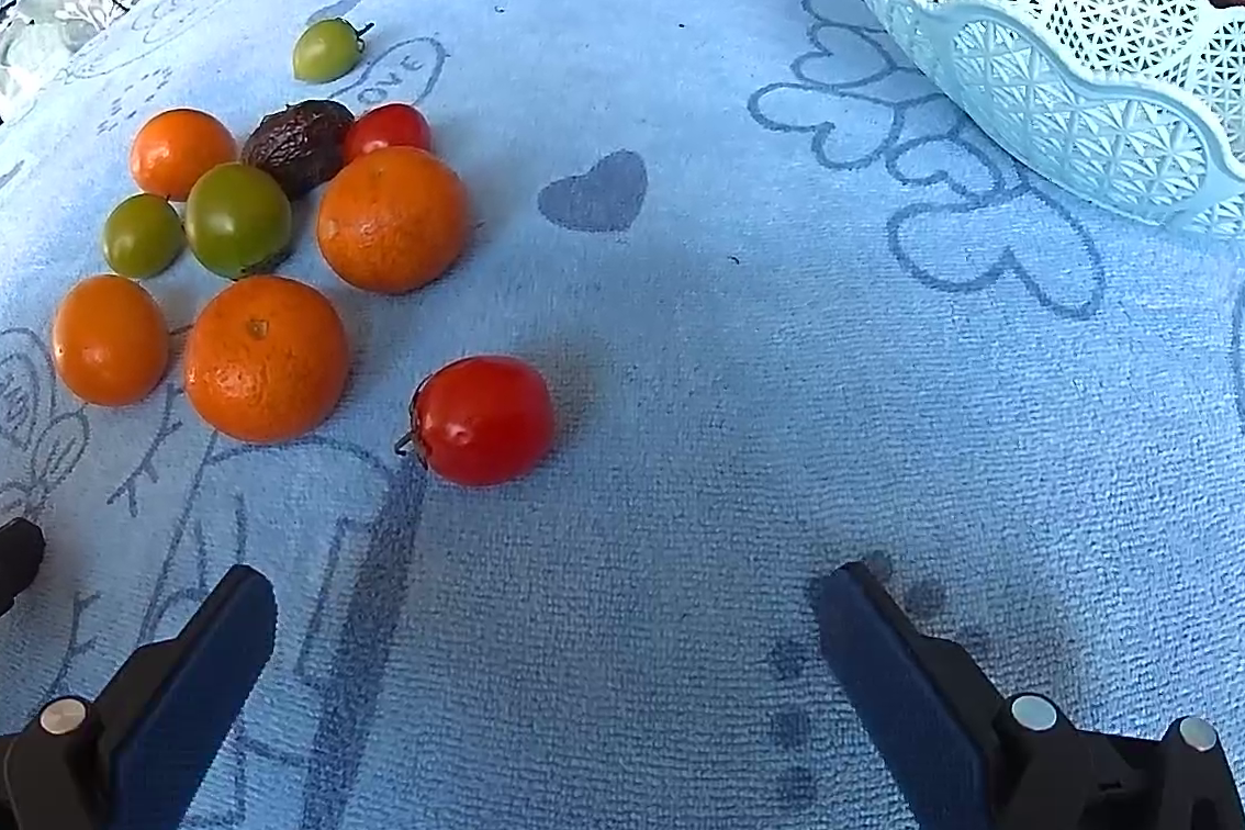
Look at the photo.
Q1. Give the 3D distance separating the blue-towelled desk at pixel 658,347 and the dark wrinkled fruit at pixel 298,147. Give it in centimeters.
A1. 12.6 centimeters.

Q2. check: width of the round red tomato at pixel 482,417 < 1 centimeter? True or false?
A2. False.

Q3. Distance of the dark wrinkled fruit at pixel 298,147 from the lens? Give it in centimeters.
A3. 19.0 centimeters.

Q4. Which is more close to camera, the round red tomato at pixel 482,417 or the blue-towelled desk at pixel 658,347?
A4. The round red tomato.

